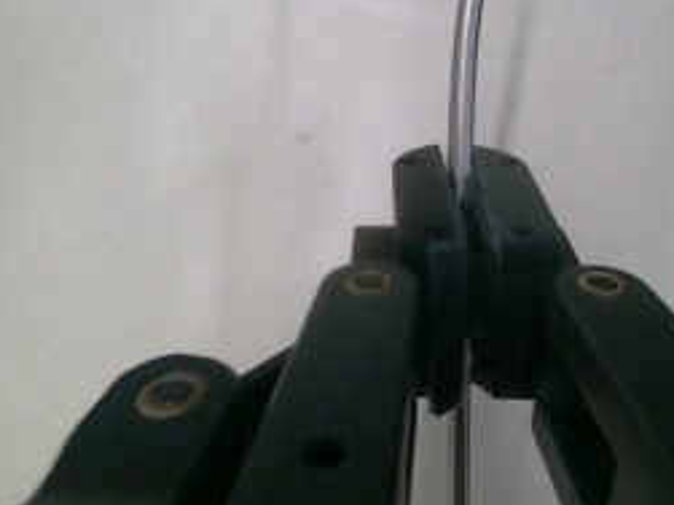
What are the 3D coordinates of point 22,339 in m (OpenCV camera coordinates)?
(-0.079, 0.022, 0.159)

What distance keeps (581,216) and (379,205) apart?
57 millimetres

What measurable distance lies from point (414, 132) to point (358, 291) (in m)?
0.091

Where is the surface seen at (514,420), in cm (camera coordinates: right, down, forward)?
(4.8, 4.5, 15.2)

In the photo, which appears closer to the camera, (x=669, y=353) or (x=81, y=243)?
(x=669, y=353)

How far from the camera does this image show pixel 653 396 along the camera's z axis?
57 mm

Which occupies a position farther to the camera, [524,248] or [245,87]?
[245,87]

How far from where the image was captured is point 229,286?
15.8 cm

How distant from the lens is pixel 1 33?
0.546 feet

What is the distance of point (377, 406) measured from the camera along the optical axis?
6.0 centimetres

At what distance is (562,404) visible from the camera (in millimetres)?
81

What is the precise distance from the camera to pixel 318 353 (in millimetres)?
69

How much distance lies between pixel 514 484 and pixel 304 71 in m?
0.126

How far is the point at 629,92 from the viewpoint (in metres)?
0.159

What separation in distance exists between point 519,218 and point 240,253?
0.289 ft

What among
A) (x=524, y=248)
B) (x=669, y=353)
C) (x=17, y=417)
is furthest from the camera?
(x=17, y=417)

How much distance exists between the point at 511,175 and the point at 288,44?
0.087 meters

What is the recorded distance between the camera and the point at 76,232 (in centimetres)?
16.1

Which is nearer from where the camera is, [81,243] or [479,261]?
[479,261]

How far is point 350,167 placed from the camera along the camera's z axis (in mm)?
160

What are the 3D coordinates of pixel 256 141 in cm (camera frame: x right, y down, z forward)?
(-2.1, -3.0, 16.1)

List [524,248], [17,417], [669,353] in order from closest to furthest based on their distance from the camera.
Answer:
[669,353]
[524,248]
[17,417]

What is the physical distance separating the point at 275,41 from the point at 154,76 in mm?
34
